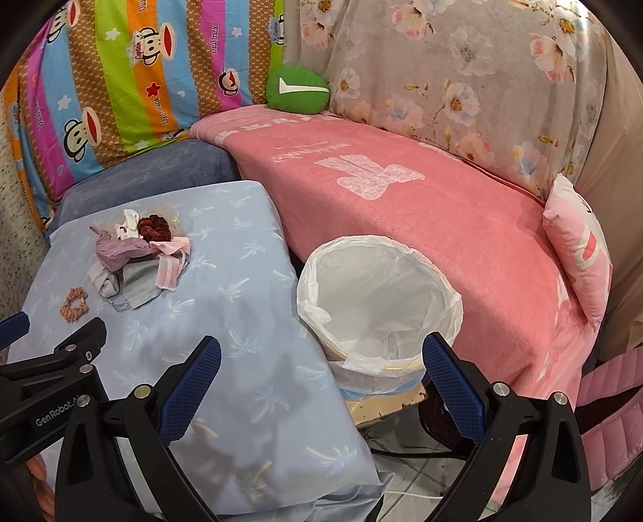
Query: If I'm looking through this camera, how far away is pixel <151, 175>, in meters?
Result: 0.662m
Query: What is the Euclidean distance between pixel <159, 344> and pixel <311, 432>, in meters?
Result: 0.226m
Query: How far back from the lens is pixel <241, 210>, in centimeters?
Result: 50.6cm
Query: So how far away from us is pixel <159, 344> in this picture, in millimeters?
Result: 273mm
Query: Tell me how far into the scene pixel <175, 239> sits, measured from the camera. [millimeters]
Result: 389mm
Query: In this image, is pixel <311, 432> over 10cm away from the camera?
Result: yes
